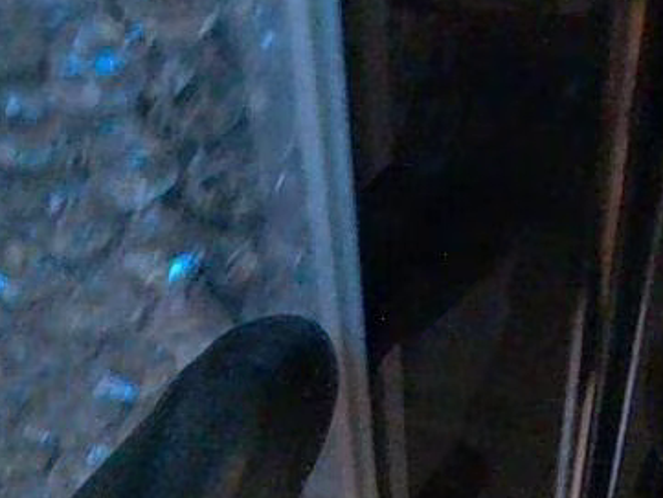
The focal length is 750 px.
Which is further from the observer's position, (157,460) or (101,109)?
(101,109)

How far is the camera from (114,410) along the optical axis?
119mm

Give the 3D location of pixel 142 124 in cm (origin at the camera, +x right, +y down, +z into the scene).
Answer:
(-2.3, -1.5, 9.5)

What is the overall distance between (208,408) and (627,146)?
0.192 feet

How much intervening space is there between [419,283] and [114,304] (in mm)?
43

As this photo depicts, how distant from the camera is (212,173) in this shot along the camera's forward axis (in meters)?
0.099

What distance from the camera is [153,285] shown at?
0.107m

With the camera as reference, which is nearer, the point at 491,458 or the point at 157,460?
the point at 157,460

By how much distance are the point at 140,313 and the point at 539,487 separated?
0.231ft

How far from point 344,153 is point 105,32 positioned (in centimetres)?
3.0

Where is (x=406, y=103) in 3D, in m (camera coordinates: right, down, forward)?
(0.009, -0.017, 0.090)

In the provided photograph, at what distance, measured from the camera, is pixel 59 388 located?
120mm

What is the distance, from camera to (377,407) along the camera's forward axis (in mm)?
117

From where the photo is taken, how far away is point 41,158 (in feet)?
0.323

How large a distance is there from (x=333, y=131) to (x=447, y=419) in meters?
0.051

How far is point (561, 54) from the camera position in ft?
0.276

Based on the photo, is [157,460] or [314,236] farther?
[314,236]

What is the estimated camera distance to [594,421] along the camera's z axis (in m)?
0.112

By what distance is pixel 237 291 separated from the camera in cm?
10.7

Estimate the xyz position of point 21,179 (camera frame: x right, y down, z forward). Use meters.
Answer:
(-0.039, -0.009, 0.101)

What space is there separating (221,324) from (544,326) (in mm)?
47
